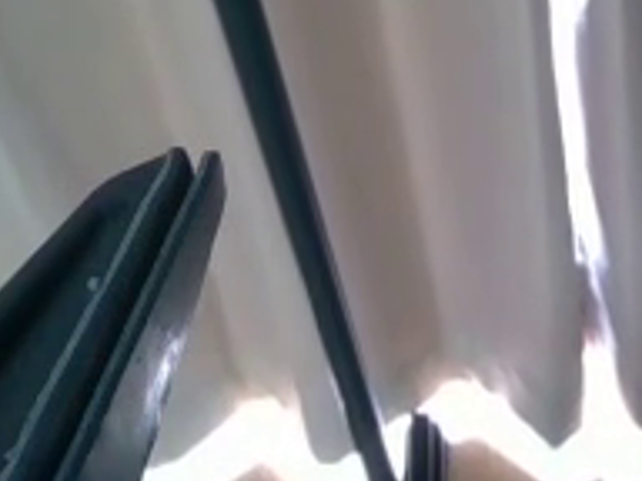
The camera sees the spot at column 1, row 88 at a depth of 805 millimetres.
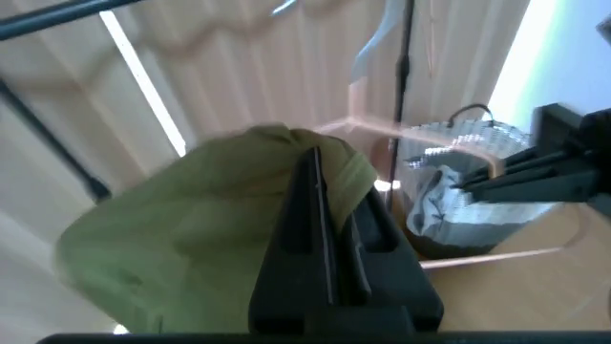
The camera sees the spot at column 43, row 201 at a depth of 751 millimetres.
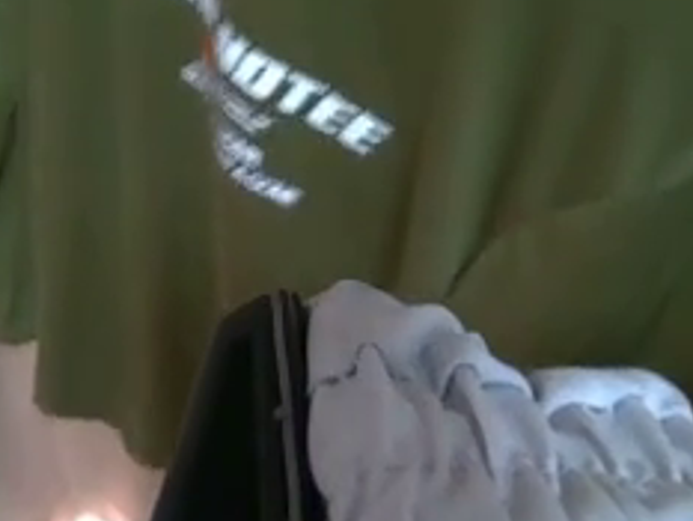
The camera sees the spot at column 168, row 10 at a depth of 457 millimetres.
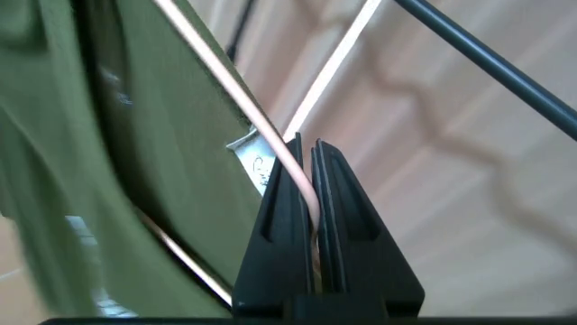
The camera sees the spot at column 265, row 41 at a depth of 701 millimetres.
